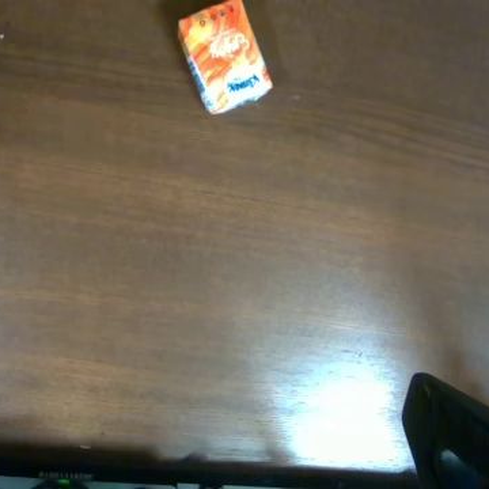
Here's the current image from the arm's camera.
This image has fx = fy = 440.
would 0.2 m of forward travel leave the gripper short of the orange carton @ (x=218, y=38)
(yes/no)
Yes.
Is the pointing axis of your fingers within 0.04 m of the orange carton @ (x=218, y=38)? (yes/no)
No.
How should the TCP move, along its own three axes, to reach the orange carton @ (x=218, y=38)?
0.022 m right / 0.066 m up / 0.305 m forward.
